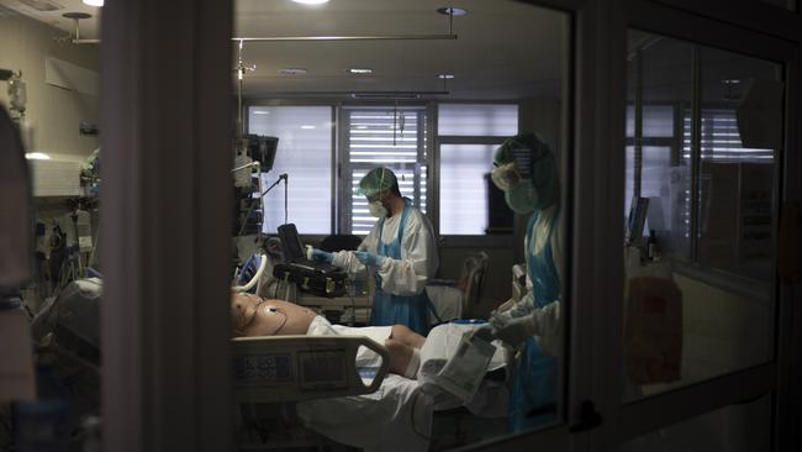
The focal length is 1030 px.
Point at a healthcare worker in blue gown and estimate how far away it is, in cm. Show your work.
Position in the image: (542, 279)
Opposite edges: (529, 133), (534, 425)
Apparent span = √((534 - 529)² + (425 - 133)²) = 292 px
Real span ≈ 130.0 cm
Distance from the camera = focal length × real span / apparent span = 1030 × 130.0 / 292 = 458.6 cm
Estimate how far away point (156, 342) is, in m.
3.01
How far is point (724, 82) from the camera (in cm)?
461.4
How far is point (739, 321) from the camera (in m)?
4.68
